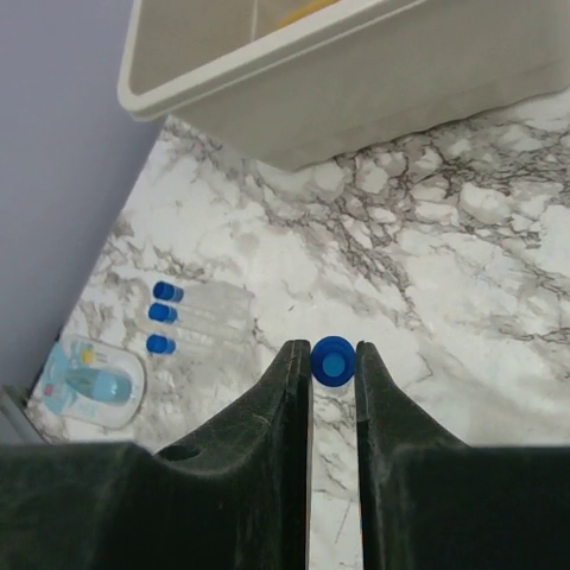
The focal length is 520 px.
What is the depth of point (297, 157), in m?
0.407
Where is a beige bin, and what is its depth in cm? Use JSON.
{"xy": [382, 68], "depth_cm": 29.0}
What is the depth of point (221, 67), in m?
0.282
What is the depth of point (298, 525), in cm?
10.1
